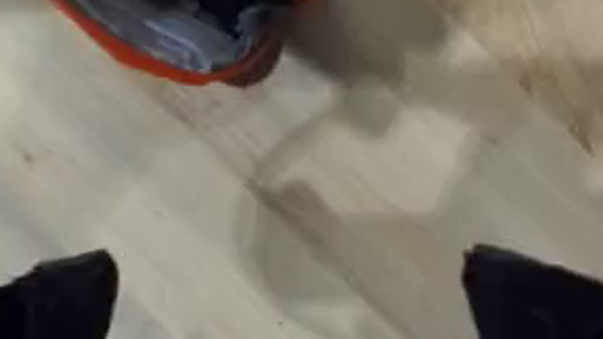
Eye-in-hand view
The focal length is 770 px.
**Question:** What distance separates the spot at pixel (300, 72) from the spot at pixel (493, 216)? In cm, please. Leave out the unit.
**Answer:** 12.5

**Question:** Looking at this photo, what's the depth of the spot at pixel (204, 289)? In cm, please. Leave out the unit.
**Answer:** 42.5

**Question:** The spot at pixel (493, 216) is how far from the camera? In cm, please. Leave out the unit.
**Answer:** 40.1

**Question:** Between the spot at pixel (576, 258) and the spot at pixel (204, 289), what's the distance? In cm, please. Leave out the unit.
**Answer:** 20.0

**Question:** Determine whether the spot at pixel (576, 258) is located at a distance greater than 31 centimeters from the camera.
**Answer:** yes

**Question:** what is distance of the spot at pixel (145, 95) to the camera
In cm, please. Leave out the unit.
**Answer:** 41.3

**Question:** depth of the spot at pixel (300, 72)
In cm, please. Leave out the unit.
**Answer:** 40.2

